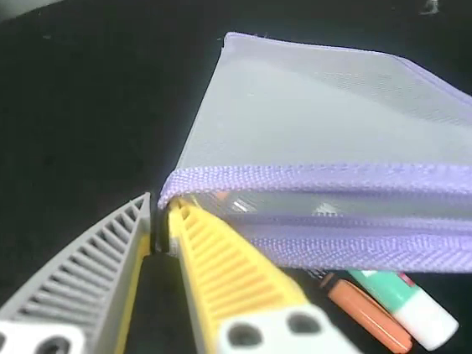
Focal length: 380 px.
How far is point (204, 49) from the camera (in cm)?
32.2
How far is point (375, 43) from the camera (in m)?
0.314
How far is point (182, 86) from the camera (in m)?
0.299
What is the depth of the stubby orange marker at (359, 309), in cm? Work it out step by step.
Actual span ≈ 1.3 cm
Opposite edges: (353, 317), (370, 297)
Span in the image = sqrt((370 - 353)^2 + (317 - 297)^2) = 26 px
Depth = focal length * actual span / span in the image = 380 * 1.3 / 26 = 19.0 cm
